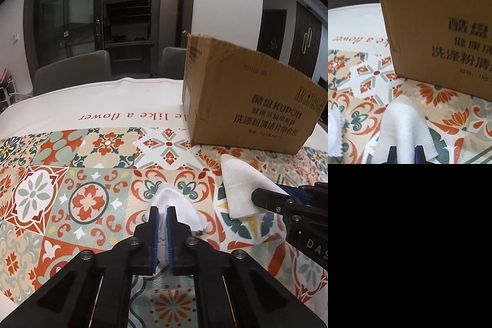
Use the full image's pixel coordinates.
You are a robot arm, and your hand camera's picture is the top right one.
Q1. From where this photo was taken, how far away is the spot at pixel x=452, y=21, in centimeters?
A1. 12.3 centimeters.

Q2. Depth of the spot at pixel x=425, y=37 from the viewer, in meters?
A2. 0.148 meters.

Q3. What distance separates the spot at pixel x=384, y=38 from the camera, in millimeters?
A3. 296 millimeters.

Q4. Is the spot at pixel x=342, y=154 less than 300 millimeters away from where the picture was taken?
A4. Yes.

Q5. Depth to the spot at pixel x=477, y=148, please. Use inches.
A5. 5.2 inches.

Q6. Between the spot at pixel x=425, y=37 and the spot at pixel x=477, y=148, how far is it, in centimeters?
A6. 11.9 centimeters.

